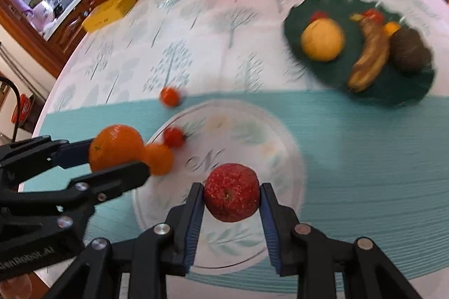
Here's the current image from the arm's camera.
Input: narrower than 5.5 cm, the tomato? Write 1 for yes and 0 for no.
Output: 1
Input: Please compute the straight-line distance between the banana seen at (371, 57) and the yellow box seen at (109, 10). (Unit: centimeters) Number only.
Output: 65.3
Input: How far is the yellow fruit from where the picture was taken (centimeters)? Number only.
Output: 21.9
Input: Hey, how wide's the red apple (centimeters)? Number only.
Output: 2.9
